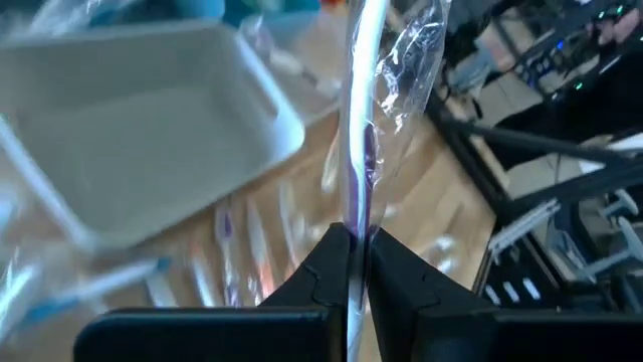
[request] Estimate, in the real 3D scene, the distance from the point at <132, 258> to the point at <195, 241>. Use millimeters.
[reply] 50 millimeters
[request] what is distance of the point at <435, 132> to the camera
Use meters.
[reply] 0.680 meters
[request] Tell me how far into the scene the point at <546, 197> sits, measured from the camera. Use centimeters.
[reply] 60.5 centimeters
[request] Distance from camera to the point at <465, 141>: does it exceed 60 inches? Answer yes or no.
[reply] no
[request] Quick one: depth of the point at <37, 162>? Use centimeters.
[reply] 23.8 centimeters
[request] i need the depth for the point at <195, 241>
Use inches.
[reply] 11.1 inches
